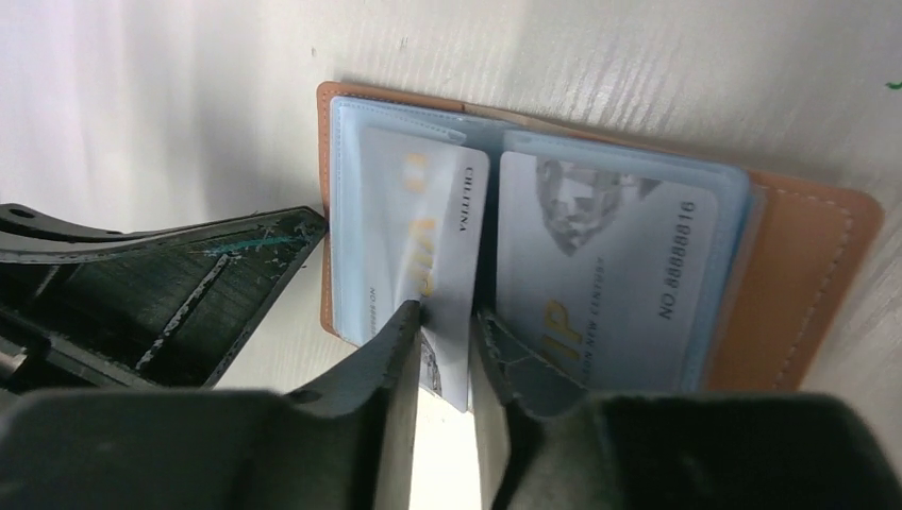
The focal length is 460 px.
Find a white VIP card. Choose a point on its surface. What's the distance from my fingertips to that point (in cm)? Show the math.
Where the fingertips would meet: pixel (443, 308), depth ~ 15.0 cm
White VIP card: pixel (605, 233), depth ~ 11.2 cm
Forward = object depth - fingertip depth = 11.2 - 15.0 = -3.8 cm
Right of the fingertips ~ 4.0 cm
Down from the fingertips ~ -2.2 cm
Distance = sqrt(forward**2 + right**2 + down**2) = sqrt((-3.8)**2 + 4.0**2 + (-2.2)**2) = 5.9 cm
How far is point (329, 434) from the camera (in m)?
0.056
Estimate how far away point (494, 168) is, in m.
0.130
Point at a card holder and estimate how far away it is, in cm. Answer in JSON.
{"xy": [821, 220], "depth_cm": 9.5}
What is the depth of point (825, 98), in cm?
9.2
